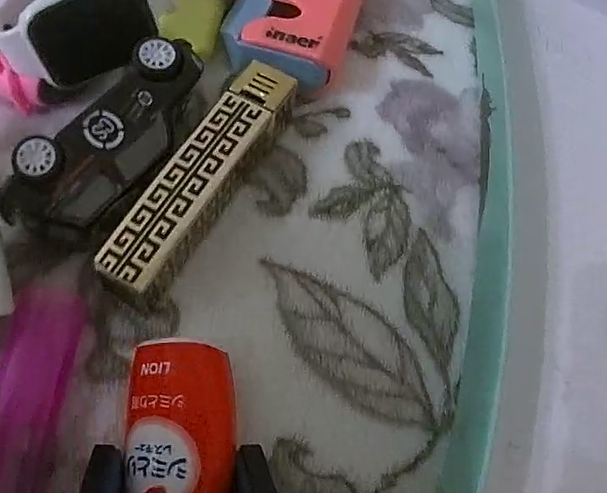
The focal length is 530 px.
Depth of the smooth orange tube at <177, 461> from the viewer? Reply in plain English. 3.9 in or so.
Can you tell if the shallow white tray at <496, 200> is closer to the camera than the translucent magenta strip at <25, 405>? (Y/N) N.
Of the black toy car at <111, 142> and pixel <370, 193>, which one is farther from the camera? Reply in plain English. I think pixel <370, 193>.
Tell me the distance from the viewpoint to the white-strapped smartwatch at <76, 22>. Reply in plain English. I'd say 5.2 in.
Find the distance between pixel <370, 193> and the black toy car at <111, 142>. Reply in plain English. Best guess: 3.0 in.
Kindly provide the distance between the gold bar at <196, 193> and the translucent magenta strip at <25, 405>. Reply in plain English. About 2.7 in, straight-line.
